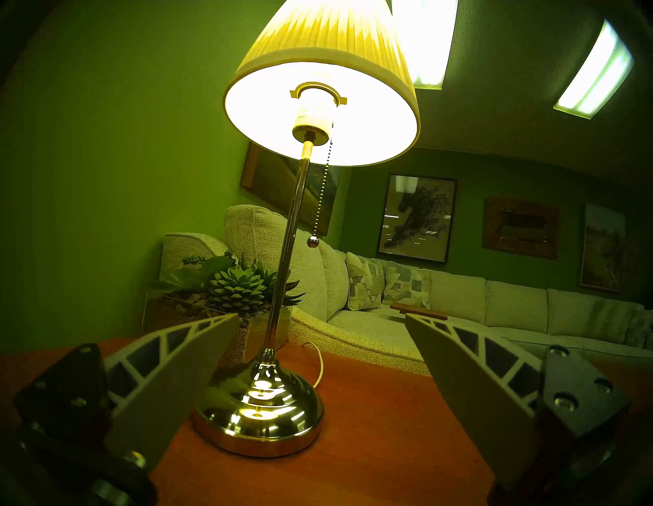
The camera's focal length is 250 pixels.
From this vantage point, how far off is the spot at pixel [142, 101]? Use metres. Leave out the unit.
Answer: 0.581
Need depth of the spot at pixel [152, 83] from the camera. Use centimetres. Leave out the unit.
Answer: 59.4
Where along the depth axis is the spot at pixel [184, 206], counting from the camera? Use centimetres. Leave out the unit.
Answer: 78.4
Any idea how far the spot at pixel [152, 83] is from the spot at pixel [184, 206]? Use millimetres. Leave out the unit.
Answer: 381
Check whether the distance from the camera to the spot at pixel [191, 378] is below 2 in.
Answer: Nope
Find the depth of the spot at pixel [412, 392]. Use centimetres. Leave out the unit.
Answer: 39.0
